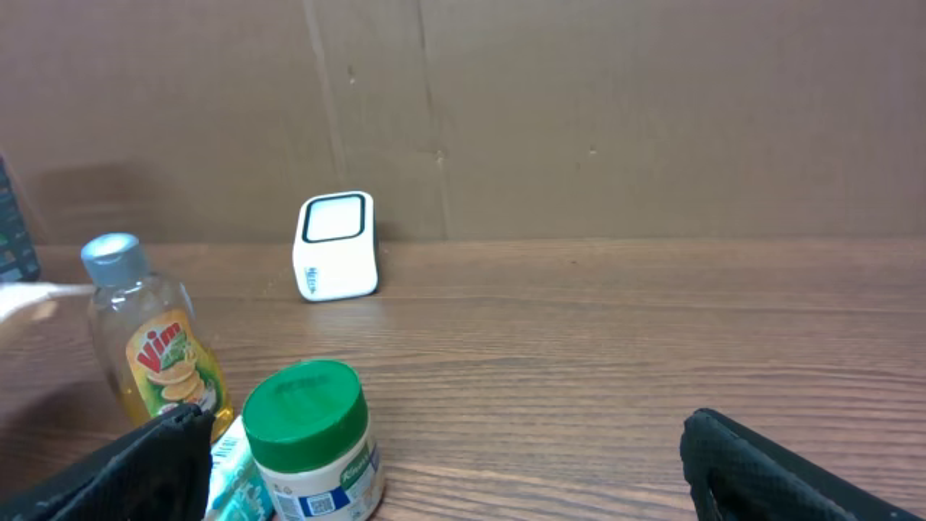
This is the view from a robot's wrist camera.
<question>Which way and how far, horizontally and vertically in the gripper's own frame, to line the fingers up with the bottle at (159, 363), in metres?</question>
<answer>0.199m left and 0.120m down</answer>
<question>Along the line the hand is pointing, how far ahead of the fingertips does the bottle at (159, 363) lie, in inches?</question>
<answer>7.0in</answer>
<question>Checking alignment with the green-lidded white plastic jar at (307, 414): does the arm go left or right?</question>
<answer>left</answer>
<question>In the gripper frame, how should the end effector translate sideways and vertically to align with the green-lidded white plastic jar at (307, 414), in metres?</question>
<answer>0.082m left and 0.108m down</answer>
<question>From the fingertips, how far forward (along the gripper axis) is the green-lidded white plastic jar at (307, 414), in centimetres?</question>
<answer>12.0cm</answer>
